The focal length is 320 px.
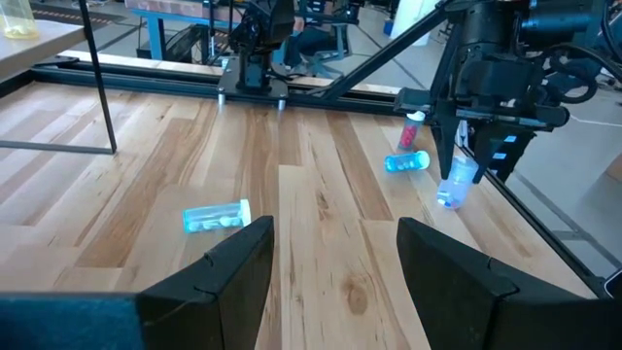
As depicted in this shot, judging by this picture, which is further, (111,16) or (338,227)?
(111,16)

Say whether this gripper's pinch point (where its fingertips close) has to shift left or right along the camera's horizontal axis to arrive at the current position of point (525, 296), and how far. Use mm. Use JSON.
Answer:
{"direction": "right", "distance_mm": 29}

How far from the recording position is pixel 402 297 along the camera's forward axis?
279 millimetres

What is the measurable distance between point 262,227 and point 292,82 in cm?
59.6

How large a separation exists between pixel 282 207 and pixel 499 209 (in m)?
0.286

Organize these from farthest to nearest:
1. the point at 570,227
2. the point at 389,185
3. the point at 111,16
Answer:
1. the point at 111,16
2. the point at 570,227
3. the point at 389,185

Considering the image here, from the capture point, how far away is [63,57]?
569 millimetres

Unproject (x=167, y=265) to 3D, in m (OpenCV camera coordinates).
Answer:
(-0.125, 0.076, 0.270)

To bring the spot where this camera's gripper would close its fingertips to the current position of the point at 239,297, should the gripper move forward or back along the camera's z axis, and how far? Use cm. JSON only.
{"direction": "back", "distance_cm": 4.1}

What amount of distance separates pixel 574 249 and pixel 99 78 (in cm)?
221.0

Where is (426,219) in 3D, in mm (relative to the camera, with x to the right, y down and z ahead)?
(135, 50, 375)

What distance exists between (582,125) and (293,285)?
442.8cm

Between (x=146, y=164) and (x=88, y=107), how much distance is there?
0.193 m

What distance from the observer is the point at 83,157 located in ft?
1.235

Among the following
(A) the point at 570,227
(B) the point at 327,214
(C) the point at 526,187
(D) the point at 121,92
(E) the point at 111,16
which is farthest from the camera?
(E) the point at 111,16

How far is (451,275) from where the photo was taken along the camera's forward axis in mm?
74

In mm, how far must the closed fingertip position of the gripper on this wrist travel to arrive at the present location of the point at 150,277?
217

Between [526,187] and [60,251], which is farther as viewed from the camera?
[526,187]

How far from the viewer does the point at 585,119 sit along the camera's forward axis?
3.541 meters

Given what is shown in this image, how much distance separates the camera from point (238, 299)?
68mm

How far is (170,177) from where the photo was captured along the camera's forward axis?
0.370 metres

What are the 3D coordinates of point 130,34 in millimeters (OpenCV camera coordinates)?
(-2000, -1570, 3419)

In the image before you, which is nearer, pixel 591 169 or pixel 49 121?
pixel 49 121

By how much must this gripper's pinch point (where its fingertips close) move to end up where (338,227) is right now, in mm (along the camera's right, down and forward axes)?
(18, 35, 231)

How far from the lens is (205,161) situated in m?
0.404

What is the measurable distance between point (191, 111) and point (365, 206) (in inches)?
12.98

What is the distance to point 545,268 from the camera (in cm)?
33.4
